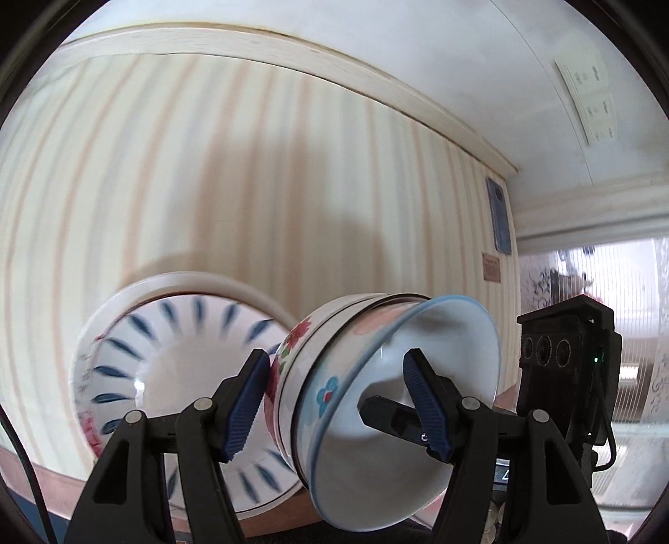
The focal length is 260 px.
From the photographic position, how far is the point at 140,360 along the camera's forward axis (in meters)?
0.142

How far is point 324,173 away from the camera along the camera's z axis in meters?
0.248

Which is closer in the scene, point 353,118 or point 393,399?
point 393,399

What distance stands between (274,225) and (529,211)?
58.6 cm

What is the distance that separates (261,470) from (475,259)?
0.408 m

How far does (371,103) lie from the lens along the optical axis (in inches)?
11.38

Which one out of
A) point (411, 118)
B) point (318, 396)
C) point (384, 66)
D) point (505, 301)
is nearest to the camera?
point (318, 396)

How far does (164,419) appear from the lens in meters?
0.064

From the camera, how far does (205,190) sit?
191 mm

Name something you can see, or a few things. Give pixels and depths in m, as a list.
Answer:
- striped wall (259, 176): 0.215 m
- big bowl (167, 368): 0.160 m

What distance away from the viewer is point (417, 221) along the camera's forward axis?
31.1 centimetres

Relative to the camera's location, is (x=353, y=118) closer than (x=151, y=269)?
No

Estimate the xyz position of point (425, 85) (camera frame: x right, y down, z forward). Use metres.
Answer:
(0.126, -0.278, 0.268)

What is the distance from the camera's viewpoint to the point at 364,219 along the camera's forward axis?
0.269 metres

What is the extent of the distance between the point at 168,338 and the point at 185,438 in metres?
0.130

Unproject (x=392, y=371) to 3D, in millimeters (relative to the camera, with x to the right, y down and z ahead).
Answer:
(34, 53, 145)

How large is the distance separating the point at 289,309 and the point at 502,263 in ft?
1.402

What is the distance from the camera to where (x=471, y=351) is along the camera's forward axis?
0.124 m
